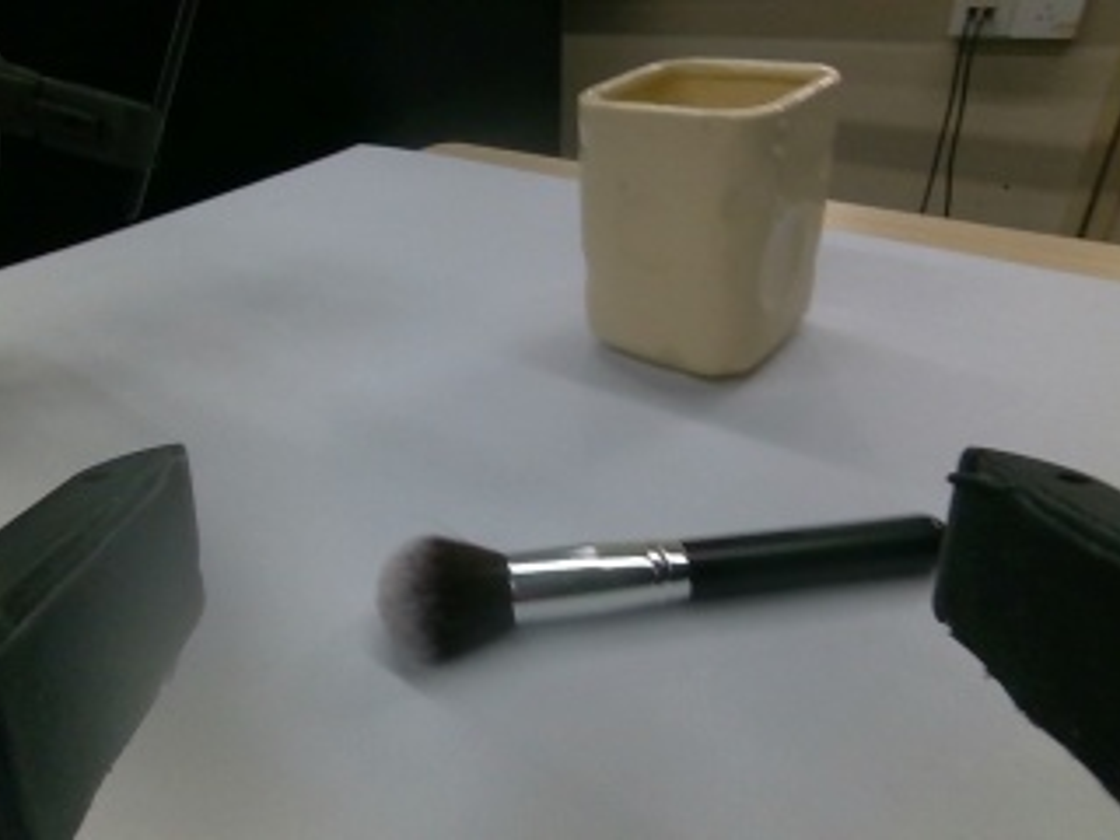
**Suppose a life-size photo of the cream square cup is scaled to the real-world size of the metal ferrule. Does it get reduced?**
yes

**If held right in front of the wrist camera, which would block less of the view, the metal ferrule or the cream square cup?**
the metal ferrule

